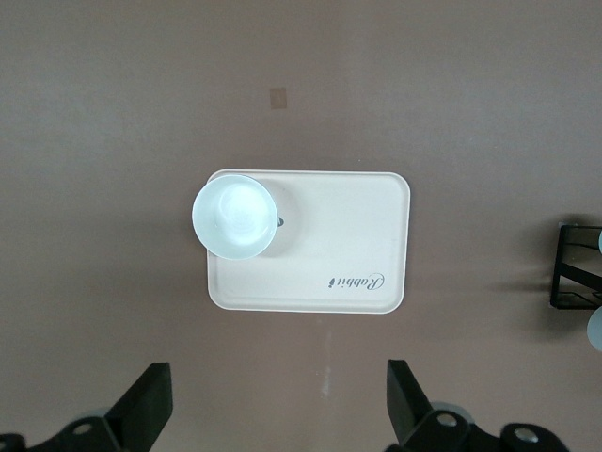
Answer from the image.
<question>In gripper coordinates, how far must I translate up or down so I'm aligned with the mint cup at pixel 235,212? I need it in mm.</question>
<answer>Up by 55 millimetres</answer>
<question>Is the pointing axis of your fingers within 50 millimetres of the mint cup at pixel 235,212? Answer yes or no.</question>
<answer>No</answer>
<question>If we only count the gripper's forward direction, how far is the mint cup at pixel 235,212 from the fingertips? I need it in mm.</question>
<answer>Around 387 millimetres</answer>
